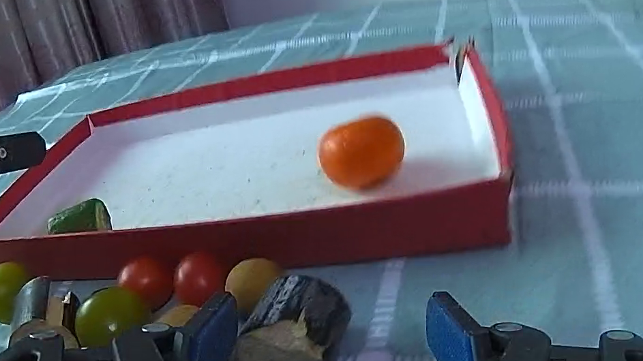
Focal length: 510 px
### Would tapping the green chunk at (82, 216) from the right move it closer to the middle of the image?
No.

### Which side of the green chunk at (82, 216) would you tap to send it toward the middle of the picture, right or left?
Left.

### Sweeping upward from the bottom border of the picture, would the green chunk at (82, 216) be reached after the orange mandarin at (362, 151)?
No.

